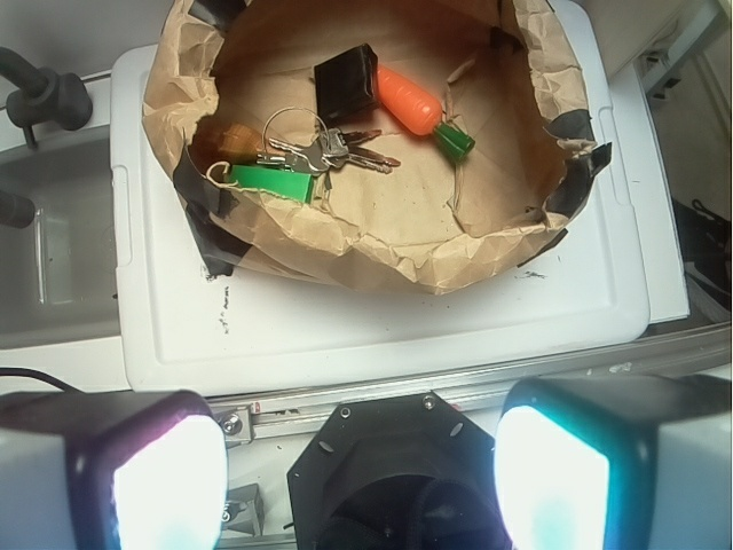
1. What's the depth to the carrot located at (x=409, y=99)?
Depth: 279mm.
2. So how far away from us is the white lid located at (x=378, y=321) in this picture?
Roughly 287mm from the viewpoint.
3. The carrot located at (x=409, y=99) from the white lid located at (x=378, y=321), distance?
The distance is about 168mm.
